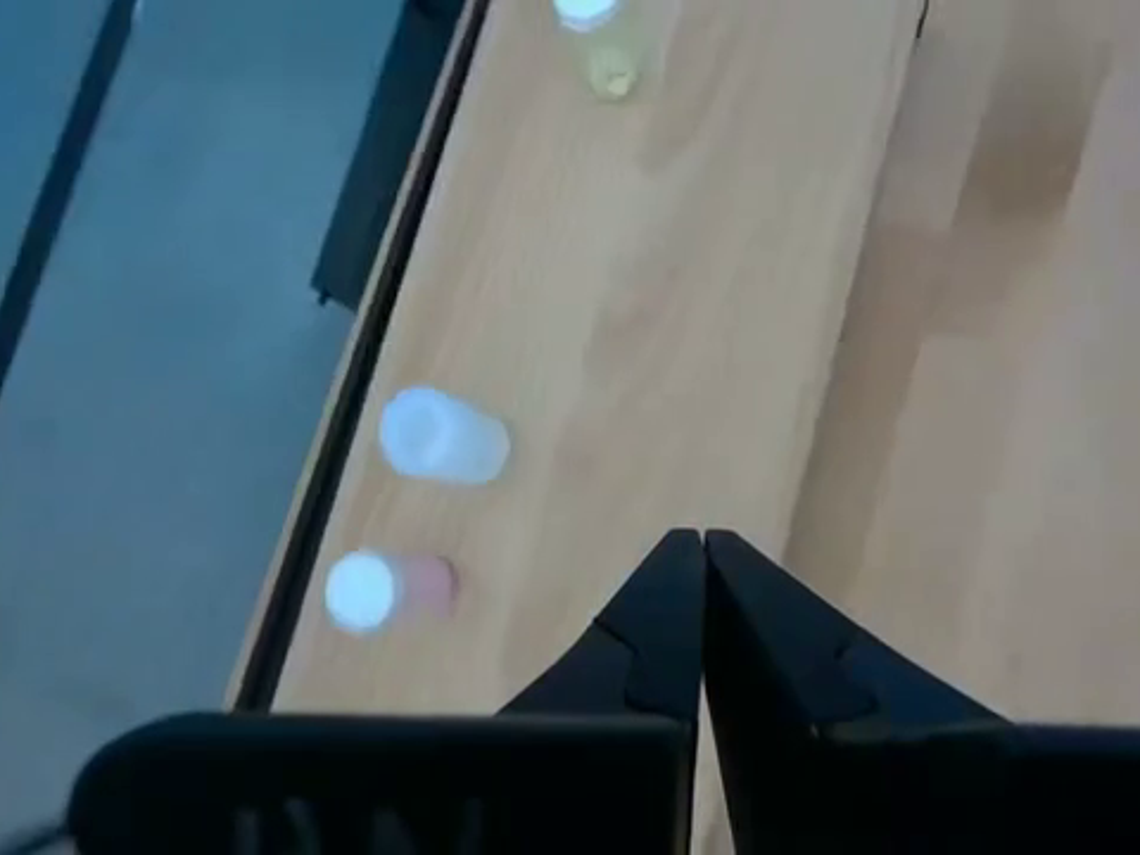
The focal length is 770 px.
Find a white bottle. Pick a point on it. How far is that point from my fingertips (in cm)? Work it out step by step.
Where the fingertips would meet: pixel (703, 569), depth ≈ 11.0 cm
White bottle: pixel (442, 438), depth ≈ 28.2 cm
Ahead = object depth − fingertip depth = 28.2 − 11.0 = 17.2 cm
Right of the fingertips ≈ -7.9 cm
Down from the fingertips ≈ -1.8 cm
Straight-line distance = √(ahead² + right² + down²) = √(17.2² + (-7.9)² + (-1.8)²) = 19.0 cm
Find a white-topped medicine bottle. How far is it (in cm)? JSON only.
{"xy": [616, 74], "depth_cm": 34.8}
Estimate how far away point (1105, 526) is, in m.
0.334
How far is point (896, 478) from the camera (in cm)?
35.1
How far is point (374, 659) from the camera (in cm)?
33.5
